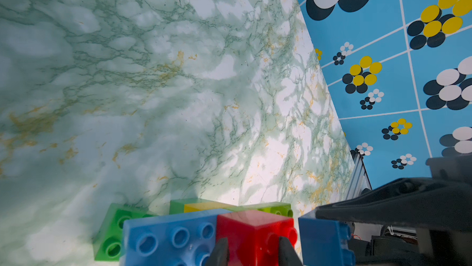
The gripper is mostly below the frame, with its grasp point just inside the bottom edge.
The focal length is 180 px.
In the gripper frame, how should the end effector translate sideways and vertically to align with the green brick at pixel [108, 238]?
0.096 metres left and 0.020 metres down.
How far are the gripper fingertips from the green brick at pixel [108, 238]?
0.100 metres.
